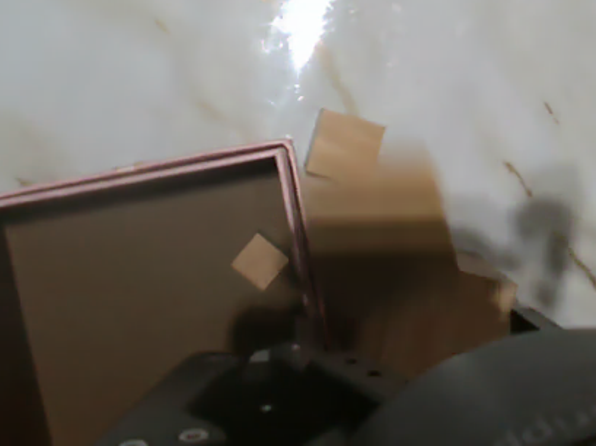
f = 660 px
(1) How far should the jaws open to grab the small tan block @ column 260, row 263? In millimeters, please.
Solution: approx. 20 millimeters
(2) How far away does the small tan block @ column 260, row 263 sit from the point where this was shot? In millimeters, please.
Solution: approx. 306 millimeters
